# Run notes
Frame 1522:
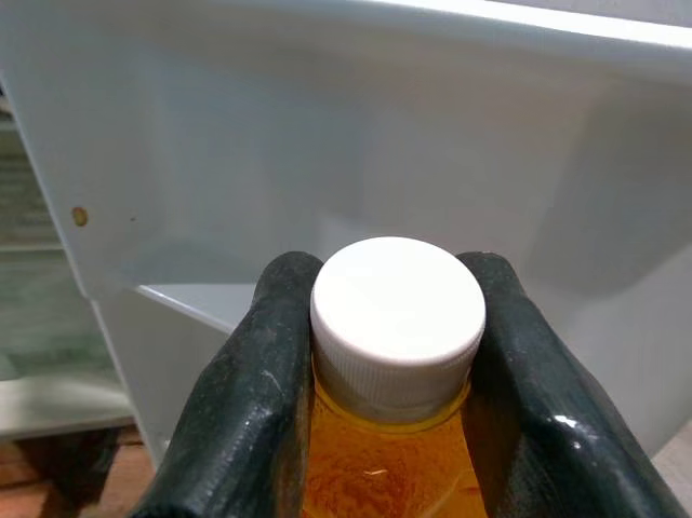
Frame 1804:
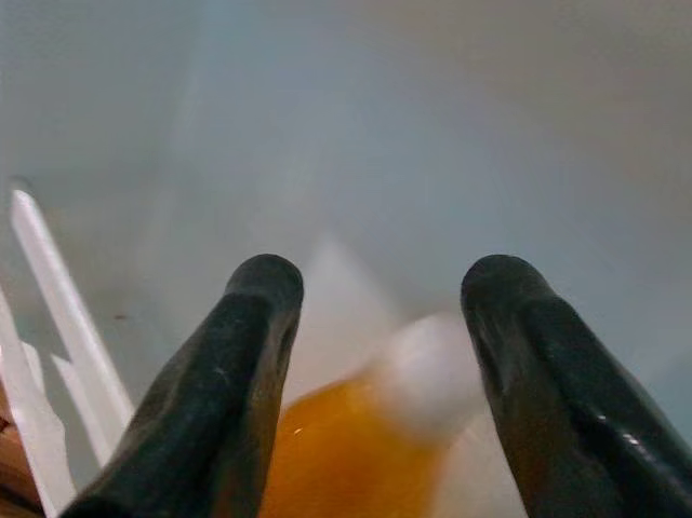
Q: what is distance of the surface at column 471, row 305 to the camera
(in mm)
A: approximately 90mm
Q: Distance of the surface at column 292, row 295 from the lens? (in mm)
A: approximately 86mm
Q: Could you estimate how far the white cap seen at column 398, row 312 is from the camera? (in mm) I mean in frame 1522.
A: approximately 68mm
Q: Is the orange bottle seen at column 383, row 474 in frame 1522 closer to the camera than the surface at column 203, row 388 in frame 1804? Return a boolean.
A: false
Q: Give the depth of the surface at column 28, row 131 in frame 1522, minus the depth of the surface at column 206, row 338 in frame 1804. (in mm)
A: 158mm
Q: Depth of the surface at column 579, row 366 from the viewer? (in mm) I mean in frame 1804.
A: approximately 63mm
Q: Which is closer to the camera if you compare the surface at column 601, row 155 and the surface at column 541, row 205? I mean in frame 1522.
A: the surface at column 601, row 155
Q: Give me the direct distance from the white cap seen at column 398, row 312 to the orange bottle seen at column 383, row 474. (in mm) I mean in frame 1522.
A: approximately 39mm
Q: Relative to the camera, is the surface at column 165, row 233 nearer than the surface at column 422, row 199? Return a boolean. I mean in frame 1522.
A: false
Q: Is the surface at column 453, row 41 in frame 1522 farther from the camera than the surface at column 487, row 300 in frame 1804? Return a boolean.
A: true
